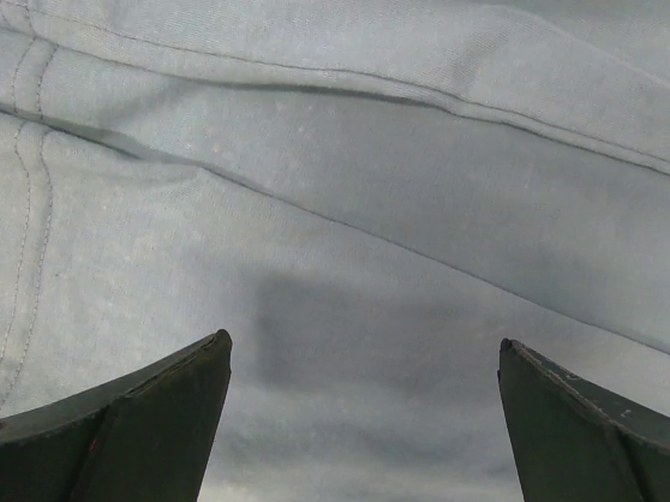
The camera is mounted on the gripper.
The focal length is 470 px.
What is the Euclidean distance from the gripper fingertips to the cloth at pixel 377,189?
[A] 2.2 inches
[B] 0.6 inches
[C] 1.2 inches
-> A
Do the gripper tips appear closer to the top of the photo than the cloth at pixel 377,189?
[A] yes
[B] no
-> B
